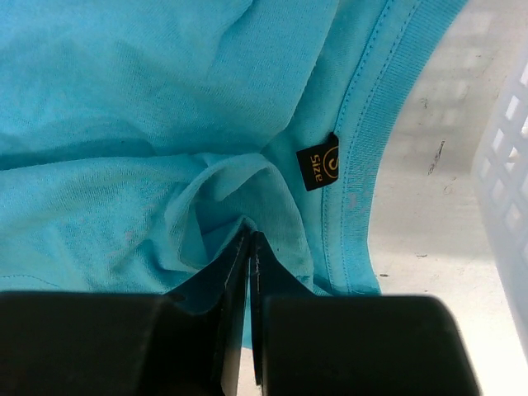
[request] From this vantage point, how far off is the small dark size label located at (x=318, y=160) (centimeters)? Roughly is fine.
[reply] About 12 centimeters.
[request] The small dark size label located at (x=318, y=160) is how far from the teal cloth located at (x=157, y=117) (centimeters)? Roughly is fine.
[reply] roughly 6 centimeters
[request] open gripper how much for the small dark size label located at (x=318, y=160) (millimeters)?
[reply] Something like 14 millimeters.
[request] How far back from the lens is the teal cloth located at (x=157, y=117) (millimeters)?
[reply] 110 millimeters or so.
